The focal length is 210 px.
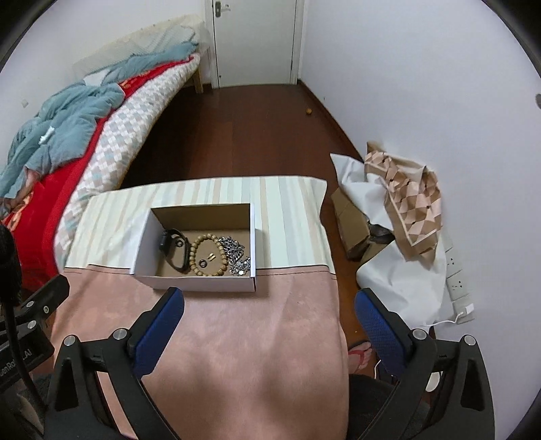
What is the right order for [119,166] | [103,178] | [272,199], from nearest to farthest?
[272,199] < [103,178] < [119,166]

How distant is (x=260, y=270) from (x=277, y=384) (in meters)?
0.183

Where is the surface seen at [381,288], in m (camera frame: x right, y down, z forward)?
(0.382, 0.198, 0.613)

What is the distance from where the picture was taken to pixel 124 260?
329 millimetres

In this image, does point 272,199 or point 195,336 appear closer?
point 195,336

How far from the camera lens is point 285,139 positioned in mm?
1268

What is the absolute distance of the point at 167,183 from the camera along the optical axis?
0.429 metres

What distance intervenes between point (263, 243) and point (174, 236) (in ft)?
0.543

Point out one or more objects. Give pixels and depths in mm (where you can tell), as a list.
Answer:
- white cardboard box [200,284]: 277 mm
- silver chain [237,257]
- black wristband [176,250]: 344 mm
- wooden bead bracelet [207,250]

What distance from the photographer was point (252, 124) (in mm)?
1361

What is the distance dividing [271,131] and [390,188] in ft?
2.971

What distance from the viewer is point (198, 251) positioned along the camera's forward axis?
0.346 m

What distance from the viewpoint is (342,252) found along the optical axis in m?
0.846

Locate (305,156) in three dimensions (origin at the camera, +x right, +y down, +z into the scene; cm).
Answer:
(22.0, -43.8, 117.8)

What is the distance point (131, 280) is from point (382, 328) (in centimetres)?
38.3

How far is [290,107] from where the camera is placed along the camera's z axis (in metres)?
1.553

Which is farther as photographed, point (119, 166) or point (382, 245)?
point (382, 245)

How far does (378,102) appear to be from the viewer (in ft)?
2.576
